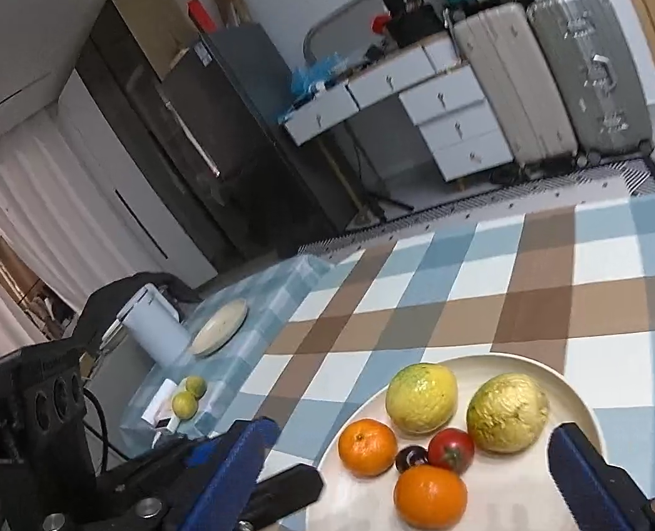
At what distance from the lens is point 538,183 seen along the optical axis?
1.455 metres

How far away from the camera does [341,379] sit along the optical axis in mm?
376

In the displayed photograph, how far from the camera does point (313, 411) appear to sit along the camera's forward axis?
0.363 meters

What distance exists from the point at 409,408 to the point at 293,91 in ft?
6.966

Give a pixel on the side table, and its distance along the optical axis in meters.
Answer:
(224,365), 0.823 meters

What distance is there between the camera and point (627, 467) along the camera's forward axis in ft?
0.464

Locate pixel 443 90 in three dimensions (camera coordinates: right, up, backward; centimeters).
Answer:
(46.0, 78.3, -150.2)

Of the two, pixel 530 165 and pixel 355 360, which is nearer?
pixel 355 360

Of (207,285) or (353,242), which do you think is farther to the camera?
(207,285)

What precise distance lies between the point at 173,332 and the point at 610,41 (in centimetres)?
186.8

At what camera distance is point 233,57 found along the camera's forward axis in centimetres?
191.0

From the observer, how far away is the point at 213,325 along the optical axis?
102.6 centimetres

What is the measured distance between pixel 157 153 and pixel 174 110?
1.643 ft

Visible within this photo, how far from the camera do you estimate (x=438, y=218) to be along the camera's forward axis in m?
1.710

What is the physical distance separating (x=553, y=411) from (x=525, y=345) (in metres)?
0.079

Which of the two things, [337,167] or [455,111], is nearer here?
[455,111]

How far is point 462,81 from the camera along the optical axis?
4.719ft

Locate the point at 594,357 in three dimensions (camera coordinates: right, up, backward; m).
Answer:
(0.185, -0.060, -0.216)
